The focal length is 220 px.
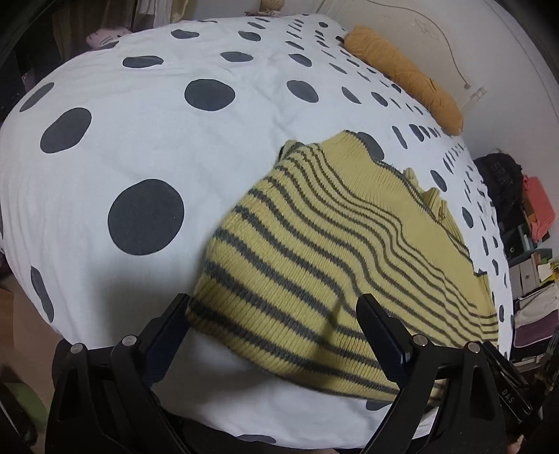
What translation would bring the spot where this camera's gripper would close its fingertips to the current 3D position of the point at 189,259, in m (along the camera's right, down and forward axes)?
(-0.063, -0.016, 0.015)

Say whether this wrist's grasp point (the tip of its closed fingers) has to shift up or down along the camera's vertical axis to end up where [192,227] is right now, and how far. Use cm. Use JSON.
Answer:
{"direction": "up", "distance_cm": 4.0}

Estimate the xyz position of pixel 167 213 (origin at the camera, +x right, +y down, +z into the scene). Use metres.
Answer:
(-0.085, -0.016, 0.151)

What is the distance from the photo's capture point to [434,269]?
0.230 m

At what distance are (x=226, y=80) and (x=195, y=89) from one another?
0.173 feet

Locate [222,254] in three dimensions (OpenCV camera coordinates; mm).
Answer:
(-30, 11, 114)

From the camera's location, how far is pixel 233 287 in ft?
0.362

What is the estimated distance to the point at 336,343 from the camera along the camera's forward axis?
0.119m

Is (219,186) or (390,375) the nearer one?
(390,375)

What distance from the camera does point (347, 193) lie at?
0.672ft

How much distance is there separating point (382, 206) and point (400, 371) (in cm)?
19.7

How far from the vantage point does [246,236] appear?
0.407 feet

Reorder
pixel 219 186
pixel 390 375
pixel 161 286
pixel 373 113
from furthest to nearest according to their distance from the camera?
pixel 373 113 > pixel 219 186 > pixel 161 286 > pixel 390 375

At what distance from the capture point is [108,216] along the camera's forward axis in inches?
5.15

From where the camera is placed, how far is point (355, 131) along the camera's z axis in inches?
11.82

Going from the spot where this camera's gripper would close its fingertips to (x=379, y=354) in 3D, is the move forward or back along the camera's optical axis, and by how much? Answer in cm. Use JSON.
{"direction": "back", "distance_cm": 5.2}

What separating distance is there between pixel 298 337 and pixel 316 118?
0.913 feet

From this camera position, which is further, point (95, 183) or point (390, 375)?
point (95, 183)

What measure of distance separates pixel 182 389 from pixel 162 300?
6.5 centimetres

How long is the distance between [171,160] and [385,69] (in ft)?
3.836

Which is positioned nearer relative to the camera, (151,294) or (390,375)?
(390,375)

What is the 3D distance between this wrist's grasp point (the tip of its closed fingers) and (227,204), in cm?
8.3

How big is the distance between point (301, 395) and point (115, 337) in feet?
0.467

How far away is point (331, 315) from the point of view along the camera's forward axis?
5.00 inches

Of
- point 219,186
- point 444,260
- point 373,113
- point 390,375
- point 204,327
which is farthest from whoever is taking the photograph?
point 373,113

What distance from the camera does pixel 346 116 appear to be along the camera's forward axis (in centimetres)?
31.4

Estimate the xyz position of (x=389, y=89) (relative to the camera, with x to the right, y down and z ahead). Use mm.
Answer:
(434, -559, 610)
